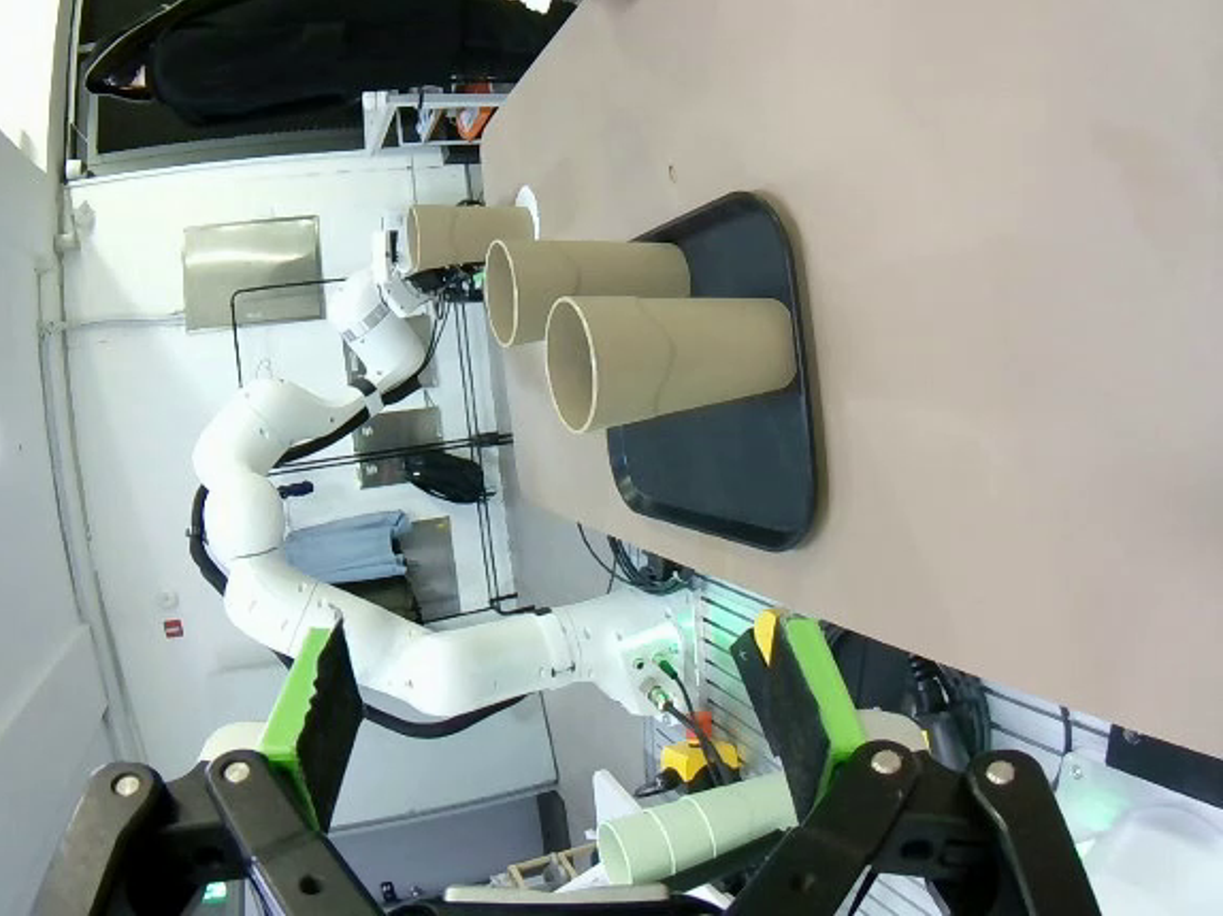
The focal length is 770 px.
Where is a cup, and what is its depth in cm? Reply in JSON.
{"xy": [529, 275], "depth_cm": 57.0}
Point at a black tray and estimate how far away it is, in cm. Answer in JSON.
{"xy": [723, 469], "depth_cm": 62.5}
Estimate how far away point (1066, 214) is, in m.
0.292
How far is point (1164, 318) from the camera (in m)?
0.252
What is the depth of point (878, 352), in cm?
43.6
